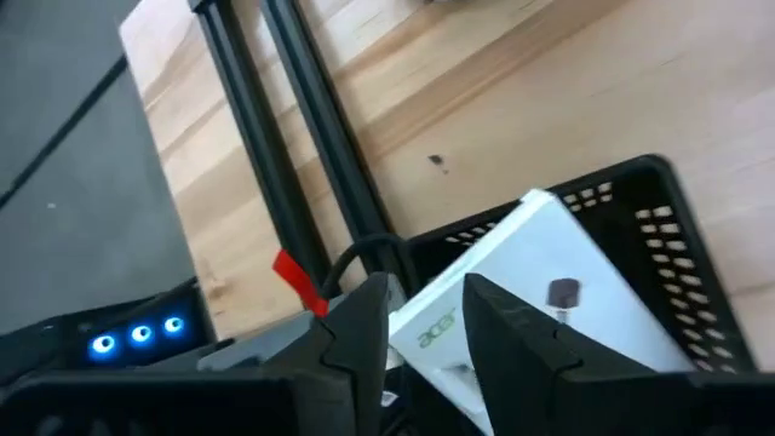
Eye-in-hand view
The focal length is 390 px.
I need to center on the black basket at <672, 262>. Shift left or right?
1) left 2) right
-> 2)
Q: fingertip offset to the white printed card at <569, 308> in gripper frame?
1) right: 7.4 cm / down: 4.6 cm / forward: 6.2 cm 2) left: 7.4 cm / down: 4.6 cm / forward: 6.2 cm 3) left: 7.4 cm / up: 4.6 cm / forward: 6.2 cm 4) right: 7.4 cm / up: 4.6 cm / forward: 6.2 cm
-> 1)
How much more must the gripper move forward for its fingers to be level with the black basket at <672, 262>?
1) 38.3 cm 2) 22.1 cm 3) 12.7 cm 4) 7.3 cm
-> 4)
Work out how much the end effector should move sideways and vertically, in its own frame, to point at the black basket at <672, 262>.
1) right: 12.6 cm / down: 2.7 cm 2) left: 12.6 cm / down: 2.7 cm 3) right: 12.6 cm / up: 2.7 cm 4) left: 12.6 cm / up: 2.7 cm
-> 1)
